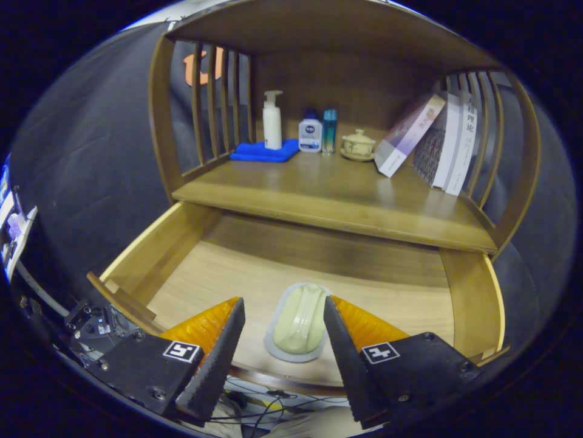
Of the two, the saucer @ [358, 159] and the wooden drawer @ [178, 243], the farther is the saucer.
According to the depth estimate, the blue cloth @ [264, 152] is 410 millimetres from the camera.
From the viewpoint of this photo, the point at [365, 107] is 398 millimetres away.
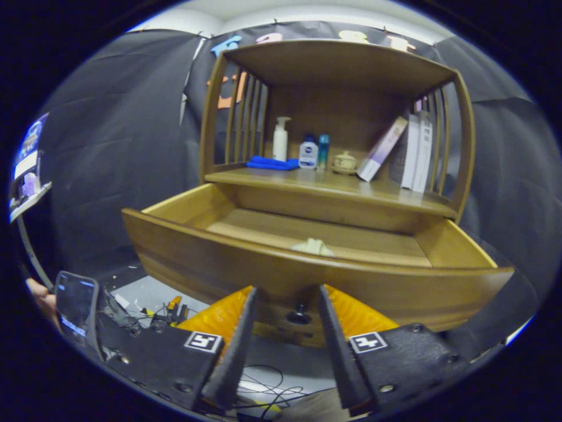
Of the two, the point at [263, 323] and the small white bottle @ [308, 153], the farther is the small white bottle @ [308, 153].
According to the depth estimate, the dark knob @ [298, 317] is 154 millimetres from the camera.
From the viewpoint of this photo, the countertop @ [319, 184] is 362 millimetres away.
